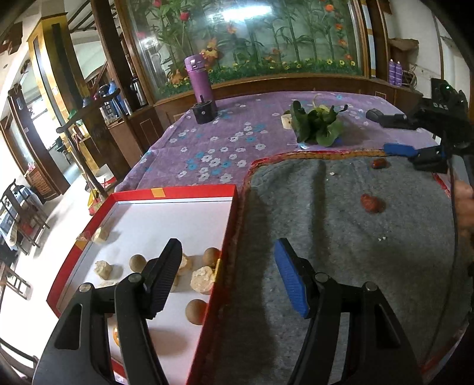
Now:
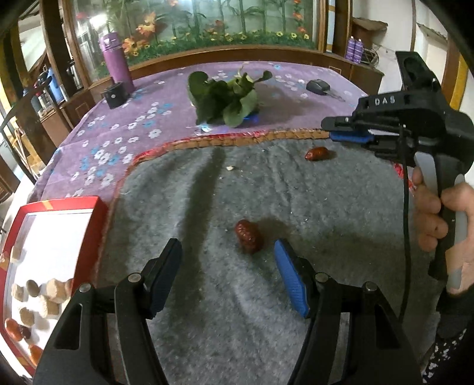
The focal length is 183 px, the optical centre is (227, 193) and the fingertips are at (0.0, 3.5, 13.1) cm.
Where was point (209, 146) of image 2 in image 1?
[314, 158]
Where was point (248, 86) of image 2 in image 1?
[333, 116]
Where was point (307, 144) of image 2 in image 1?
[376, 159]
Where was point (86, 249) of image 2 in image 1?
[230, 225]
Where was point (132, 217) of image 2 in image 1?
[267, 202]
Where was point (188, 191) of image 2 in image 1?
[311, 185]
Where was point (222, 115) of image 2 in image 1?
[314, 136]
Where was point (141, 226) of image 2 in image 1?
[275, 208]
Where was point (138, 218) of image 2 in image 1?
[272, 203]
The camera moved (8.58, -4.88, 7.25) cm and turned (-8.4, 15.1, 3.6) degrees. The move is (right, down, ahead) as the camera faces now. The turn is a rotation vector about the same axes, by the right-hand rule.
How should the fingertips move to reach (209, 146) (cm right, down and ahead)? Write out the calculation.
In image 1: (314, 158)
Lens distortion: too large to triangulate
Depth by eye ≈ 21.9 cm
Right of the camera ≈ -2.3 cm
Down from the camera ≈ -5.8 cm
Offset = (right, down, depth) - fingertips = (-2.3, -5.8, 21.9) - (0.0, 3.5, 13.1) = (-2.3, -9.3, 8.8) cm
Between the fingers? no
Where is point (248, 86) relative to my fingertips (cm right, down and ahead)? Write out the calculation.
In image 1: (333, 116)
Lens distortion: too large to triangulate
Depth by eye ≈ 22.7 cm
Right of the camera ≈ 2.9 cm
Down from the camera ≈ -15.3 cm
Offset = (right, down, depth) - fingertips = (2.9, -15.3, 22.7) - (0.0, 3.5, 13.1) = (2.9, -18.8, 9.6) cm
Between the fingers? no
